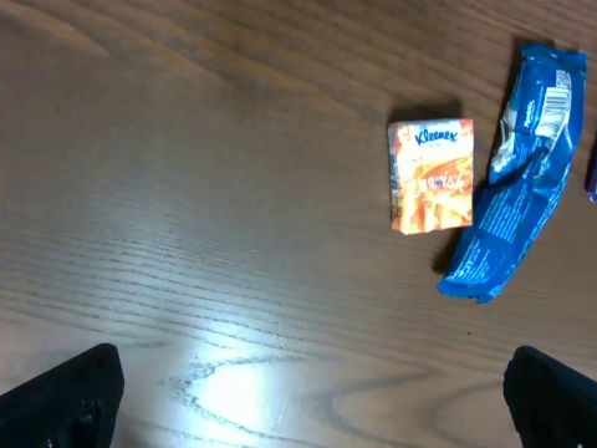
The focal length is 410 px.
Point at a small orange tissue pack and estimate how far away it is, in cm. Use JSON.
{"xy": [430, 144], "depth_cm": 26.1}
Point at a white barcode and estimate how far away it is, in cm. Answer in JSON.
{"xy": [555, 111], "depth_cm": 27.1}
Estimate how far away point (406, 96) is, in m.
0.28
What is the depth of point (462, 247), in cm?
29.3
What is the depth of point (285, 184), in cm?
27.7
